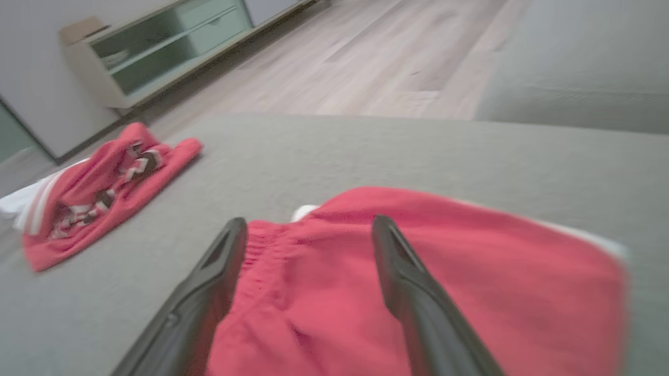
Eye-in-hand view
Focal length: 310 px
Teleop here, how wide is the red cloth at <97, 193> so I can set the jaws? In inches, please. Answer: 2.9 in
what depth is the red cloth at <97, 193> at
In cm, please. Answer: 31.2 cm
